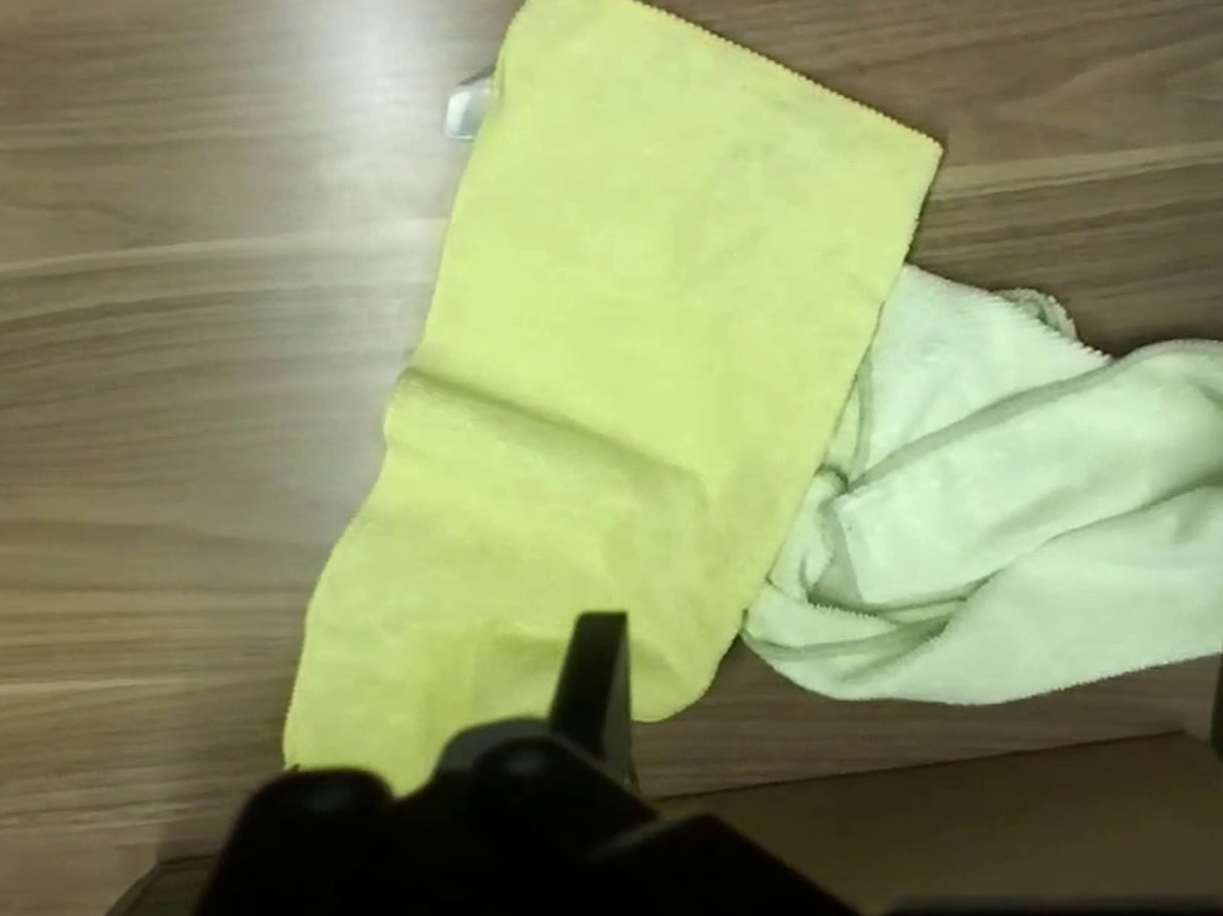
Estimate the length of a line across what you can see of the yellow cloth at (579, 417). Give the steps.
Real size ≈ 15.6 cm
Edge pixels: (412, 360), (801, 494)
Apparent size = √((801 - 412)² + (494 - 360)²) = 411 px
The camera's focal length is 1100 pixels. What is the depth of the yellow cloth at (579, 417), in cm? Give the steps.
Depth = focal length · real size / apparent size = 1100 · 15.6 / 411 = 41.8 cm
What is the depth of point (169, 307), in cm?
42.7
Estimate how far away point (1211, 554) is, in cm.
40.8
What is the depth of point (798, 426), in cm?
41.0
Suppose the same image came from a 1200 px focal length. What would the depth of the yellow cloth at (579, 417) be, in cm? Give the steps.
Depth = focal length · real size / apparent size = 1200 · 15.6 / 411 = 45.5 cm
